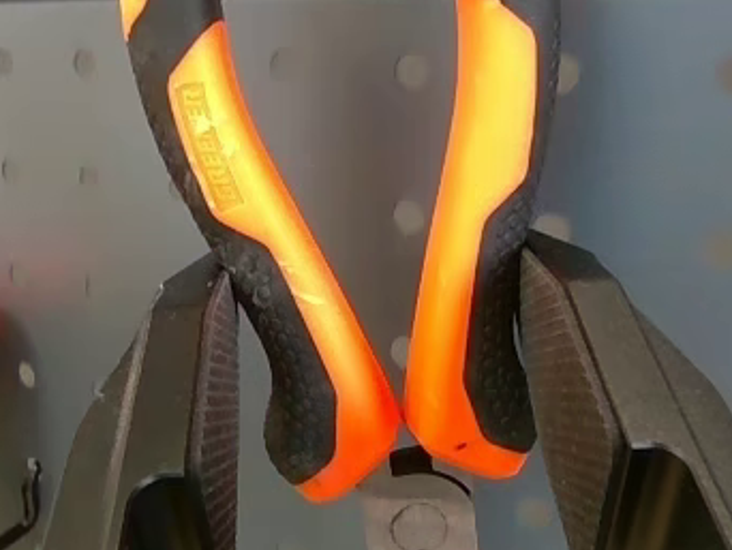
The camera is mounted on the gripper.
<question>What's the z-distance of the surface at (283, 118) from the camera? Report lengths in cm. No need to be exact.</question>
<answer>15 cm</answer>
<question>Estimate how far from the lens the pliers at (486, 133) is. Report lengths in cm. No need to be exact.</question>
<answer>10 cm</answer>
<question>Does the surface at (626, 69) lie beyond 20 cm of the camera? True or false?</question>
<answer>false</answer>
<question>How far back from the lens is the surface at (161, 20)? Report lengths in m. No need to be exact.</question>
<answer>0.10 m</answer>
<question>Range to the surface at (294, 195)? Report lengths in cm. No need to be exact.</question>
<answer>16 cm</answer>
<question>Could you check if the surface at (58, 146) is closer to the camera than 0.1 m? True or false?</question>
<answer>false</answer>
